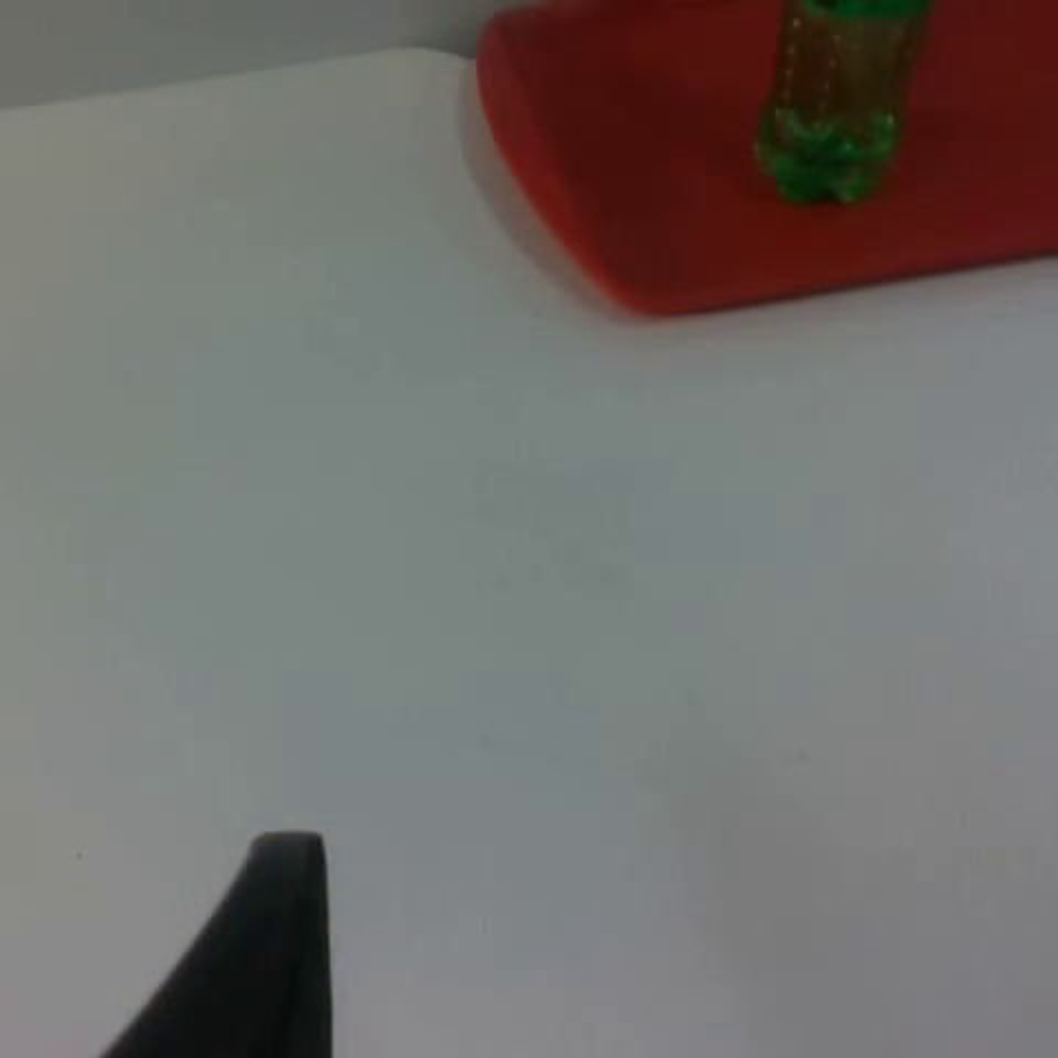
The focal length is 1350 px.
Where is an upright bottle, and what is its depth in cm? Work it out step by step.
Position in the image: (836, 113)
Endpoints: (774, 82), (901, 110)
Apparent size = √((901 - 774)² + (110 - 82)²) = 130 px
Physical size ≈ 5.8 cm
Distance from the camera = focal length · physical size / apparent size = 1350 · 5.8 / 130 = 60.2 cm
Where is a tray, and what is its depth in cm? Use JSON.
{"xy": [684, 199], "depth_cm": 65.0}
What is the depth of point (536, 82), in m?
0.70
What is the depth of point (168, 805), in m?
0.46
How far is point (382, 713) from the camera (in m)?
0.48
